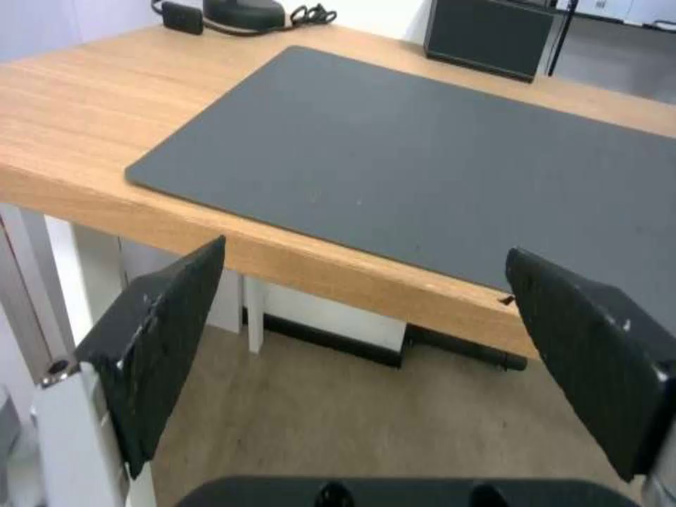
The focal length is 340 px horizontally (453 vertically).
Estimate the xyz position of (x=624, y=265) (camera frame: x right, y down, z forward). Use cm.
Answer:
(20.4, 0.5, 24.0)

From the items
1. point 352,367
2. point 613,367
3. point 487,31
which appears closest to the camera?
point 613,367

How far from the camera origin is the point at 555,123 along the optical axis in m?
0.454

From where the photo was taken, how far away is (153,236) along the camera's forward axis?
8.81 inches

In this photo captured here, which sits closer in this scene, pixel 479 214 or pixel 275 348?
pixel 479 214

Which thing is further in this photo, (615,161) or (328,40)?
(328,40)

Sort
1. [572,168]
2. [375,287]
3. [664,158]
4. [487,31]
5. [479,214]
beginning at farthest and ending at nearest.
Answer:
1. [487,31]
2. [664,158]
3. [572,168]
4. [479,214]
5. [375,287]

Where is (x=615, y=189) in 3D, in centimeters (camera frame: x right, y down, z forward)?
(27.2, -4.8, 33.0)

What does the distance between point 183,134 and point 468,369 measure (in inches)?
45.24

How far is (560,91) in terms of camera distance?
62.2 centimetres

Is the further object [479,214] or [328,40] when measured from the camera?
[328,40]

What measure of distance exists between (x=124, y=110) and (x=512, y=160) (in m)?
0.363

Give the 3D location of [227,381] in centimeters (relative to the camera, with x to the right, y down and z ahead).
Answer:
(-34.0, 29.1, 105.3)

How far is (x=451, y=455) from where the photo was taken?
3.232 feet

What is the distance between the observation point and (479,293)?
0.204 meters

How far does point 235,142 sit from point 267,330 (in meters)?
0.967

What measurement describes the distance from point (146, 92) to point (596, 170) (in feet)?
1.503

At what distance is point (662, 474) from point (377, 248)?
6.17 inches

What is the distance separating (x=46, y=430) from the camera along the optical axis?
0.061 m

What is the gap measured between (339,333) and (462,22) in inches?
30.81

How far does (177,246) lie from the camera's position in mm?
224

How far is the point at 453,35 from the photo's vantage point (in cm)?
61.3

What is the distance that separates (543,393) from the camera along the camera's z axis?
1.164 metres
